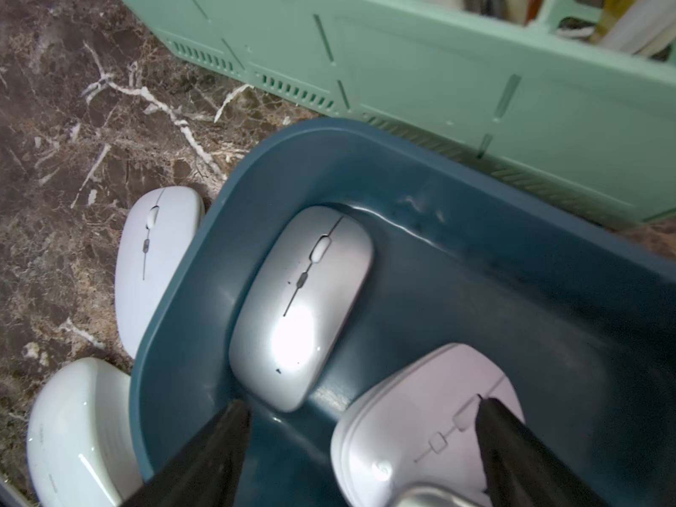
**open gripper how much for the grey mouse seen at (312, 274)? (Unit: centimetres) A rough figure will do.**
6 centimetres.

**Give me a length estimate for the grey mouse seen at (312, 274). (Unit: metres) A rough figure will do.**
0.11 metres.

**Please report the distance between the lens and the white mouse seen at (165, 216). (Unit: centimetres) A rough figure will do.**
18 centimetres.

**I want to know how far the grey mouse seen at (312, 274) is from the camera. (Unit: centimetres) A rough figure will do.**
15 centimetres.

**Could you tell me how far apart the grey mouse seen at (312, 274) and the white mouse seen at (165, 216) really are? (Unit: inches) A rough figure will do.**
4 inches.

